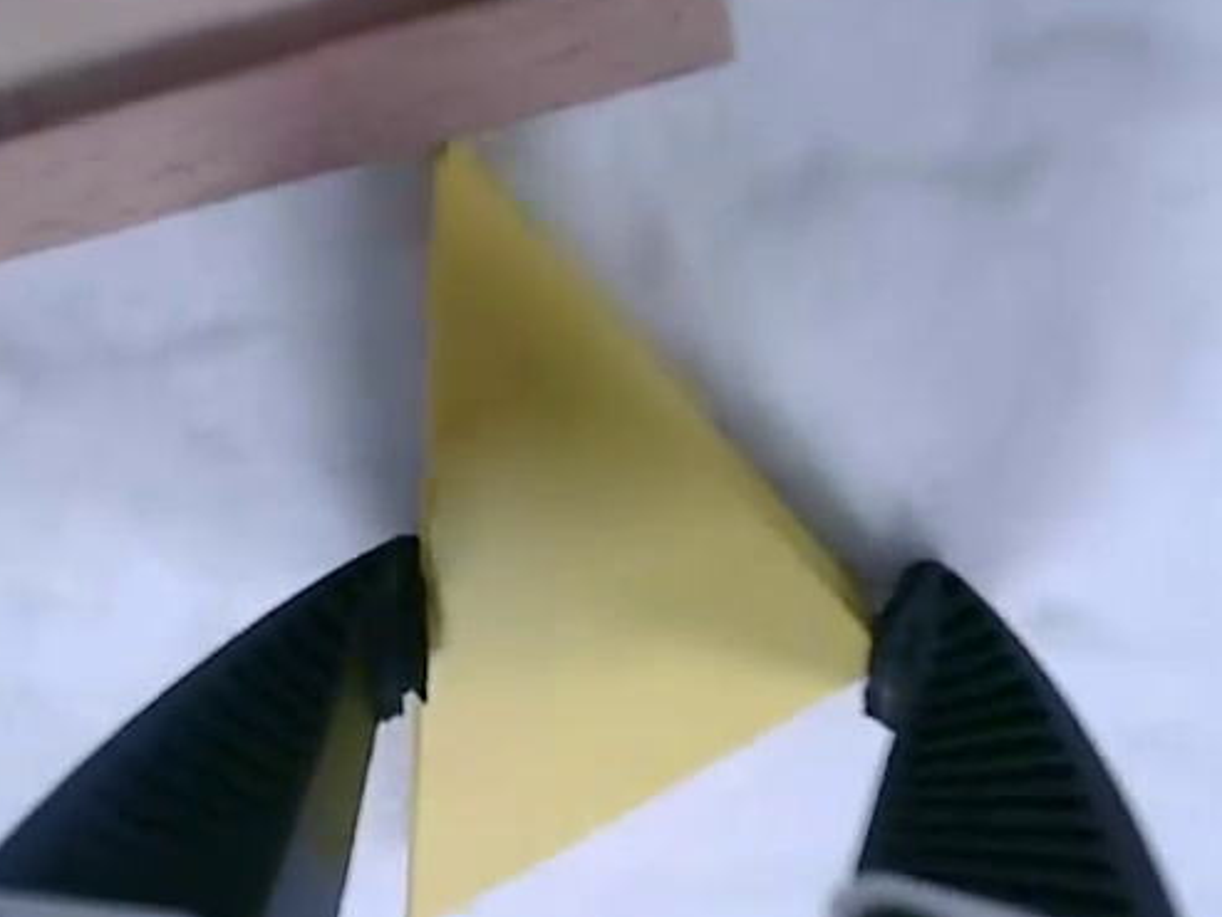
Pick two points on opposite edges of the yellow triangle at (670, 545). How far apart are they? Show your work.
Actual size ≈ 4.5 cm
Opposite edges: (424, 537), (821, 551)
Size in the image = √((821 - 424)² + (551 - 537)²) = 397 px
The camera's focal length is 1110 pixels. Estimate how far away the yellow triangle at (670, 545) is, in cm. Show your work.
Depth = focal length · actual size / size in the image = 1110 · 4.5 / 397 = 12.6 cm
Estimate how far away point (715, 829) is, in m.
0.148
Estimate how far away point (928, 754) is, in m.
0.097
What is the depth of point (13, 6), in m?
0.113
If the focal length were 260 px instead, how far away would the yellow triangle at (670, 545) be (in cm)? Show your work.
Depth = focal length · actual size / size in the image = 260 · 4.5 / 397 = 2.9 cm
